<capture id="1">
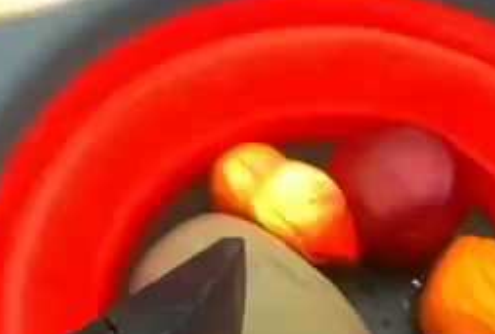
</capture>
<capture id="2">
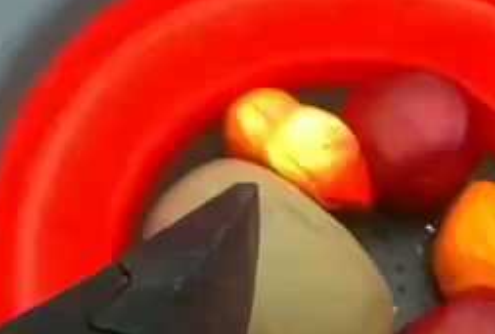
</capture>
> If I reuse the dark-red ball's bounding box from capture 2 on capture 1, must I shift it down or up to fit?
Down.
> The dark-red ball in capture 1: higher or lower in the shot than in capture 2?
Lower.
